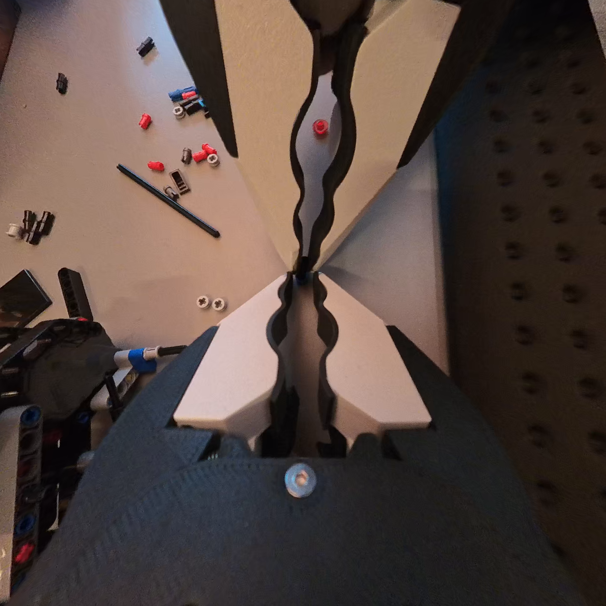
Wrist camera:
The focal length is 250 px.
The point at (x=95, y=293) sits 16.2 centimetres from the camera.
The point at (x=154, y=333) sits 15.3 centimetres from the camera.
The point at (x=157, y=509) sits 4.5 centimetres from the camera.
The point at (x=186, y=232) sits 16.9 centimetres from the camera.
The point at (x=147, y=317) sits 15.6 centimetres from the camera.
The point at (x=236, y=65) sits 7.1 centimetres from the camera.
